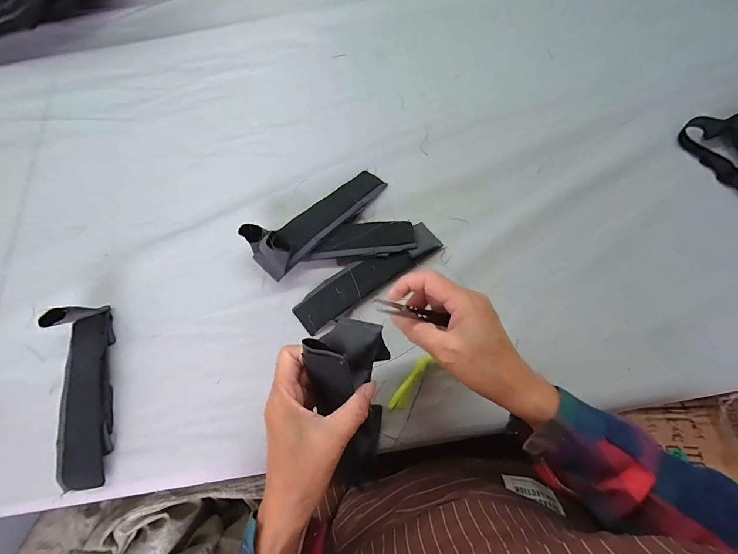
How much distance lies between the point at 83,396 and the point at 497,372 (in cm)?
43.0

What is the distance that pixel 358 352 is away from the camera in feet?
0.922

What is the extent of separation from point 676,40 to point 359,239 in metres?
0.507

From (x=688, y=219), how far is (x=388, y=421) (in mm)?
457

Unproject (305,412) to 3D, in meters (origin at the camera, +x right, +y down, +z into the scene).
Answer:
(-0.048, 0.103, 0.260)

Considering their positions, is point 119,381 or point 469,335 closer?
point 469,335

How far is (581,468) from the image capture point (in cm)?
26.6

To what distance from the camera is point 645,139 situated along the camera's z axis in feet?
1.595

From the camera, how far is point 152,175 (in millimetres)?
543

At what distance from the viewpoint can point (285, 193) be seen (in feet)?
1.655

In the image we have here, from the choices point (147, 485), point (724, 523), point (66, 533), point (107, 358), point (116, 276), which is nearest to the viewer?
point (724, 523)

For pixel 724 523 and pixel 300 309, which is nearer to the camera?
pixel 724 523

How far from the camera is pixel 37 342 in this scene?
41.4 centimetres

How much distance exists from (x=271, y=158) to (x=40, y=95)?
392 mm

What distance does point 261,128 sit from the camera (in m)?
0.608

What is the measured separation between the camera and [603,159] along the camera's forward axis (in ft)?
1.662

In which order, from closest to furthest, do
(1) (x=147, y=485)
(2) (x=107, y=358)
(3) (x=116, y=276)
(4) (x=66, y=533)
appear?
(1) (x=147, y=485), (2) (x=107, y=358), (3) (x=116, y=276), (4) (x=66, y=533)

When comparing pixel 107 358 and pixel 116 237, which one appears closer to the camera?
pixel 107 358

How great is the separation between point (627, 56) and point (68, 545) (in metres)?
1.327

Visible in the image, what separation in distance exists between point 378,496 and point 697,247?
0.497m

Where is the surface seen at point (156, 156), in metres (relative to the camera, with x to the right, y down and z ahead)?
(-0.339, -0.193, 0.550)

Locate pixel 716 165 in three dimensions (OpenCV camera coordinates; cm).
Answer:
(46.0, -14.7, 45.6)

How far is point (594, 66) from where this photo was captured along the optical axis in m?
0.510
